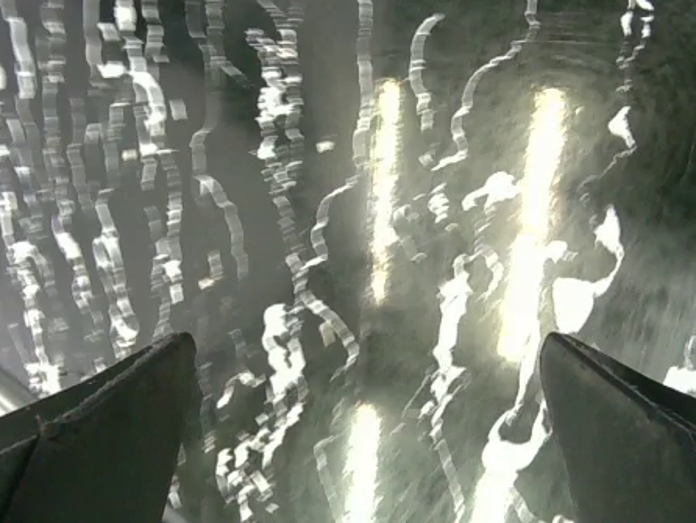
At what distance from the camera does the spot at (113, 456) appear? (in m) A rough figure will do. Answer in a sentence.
The spot at (113, 456) lies at roughly 0.11 meters from the camera.

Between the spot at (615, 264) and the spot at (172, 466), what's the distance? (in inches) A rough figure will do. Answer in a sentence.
The real-world distance between the spot at (615, 264) and the spot at (172, 466) is approximately 6 inches.

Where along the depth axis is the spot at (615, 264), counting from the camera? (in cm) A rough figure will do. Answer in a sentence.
The distance from the camera to the spot at (615, 264) is 20 centimeters.

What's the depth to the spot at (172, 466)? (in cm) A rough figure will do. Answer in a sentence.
The spot at (172, 466) appears at a camera distance of 14 centimeters.

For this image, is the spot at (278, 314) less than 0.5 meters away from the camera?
yes

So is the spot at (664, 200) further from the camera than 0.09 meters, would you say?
yes

